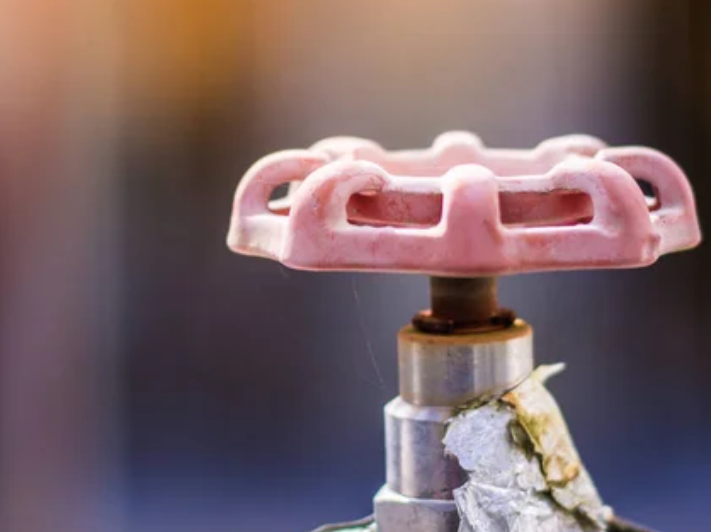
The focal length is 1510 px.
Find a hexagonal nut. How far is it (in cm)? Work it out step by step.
Location: (414, 522)
Edge pixels: (375, 514), (456, 531)
Size in pixels = sqrt((456 - 375)**2 + (531 - 514)**2) = 83 px
Real size ~ 1.1 cm
Depth = focal length * real size / size in pixels = 1510 * 1.1 / 83 = 20.0 cm
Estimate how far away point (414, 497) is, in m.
0.19
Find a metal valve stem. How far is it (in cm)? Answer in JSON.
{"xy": [439, 400], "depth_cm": 19.1}
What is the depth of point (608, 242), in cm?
17.1
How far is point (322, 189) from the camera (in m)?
0.17
